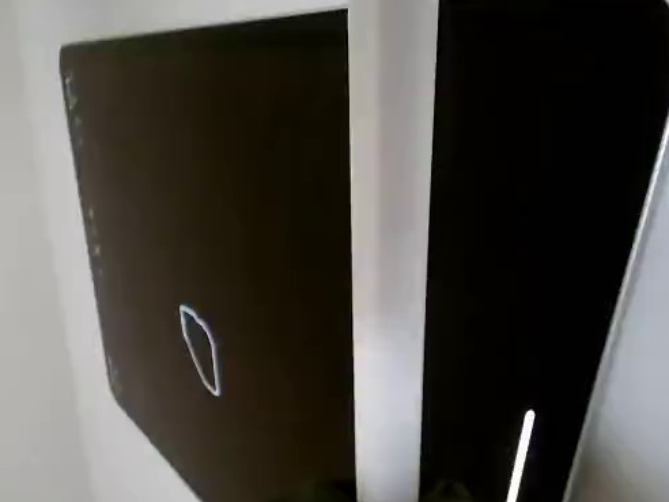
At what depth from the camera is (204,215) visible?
171mm

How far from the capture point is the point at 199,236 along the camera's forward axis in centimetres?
17.7

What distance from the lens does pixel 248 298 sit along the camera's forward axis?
159mm

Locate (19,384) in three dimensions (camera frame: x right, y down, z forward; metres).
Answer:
(-0.259, 0.109, 0.367)

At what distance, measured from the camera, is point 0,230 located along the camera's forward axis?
346 millimetres

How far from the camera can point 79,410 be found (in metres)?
0.393

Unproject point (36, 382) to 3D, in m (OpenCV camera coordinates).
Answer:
(-0.249, 0.109, 0.372)

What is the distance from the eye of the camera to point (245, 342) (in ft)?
0.546

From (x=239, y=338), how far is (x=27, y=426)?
0.327 meters

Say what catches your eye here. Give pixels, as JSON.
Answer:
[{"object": "short white bar", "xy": [518, 456]}, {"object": "pencil", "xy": [386, 242]}]

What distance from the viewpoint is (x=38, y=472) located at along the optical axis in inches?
15.11

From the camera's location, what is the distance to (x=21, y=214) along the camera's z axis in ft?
1.155
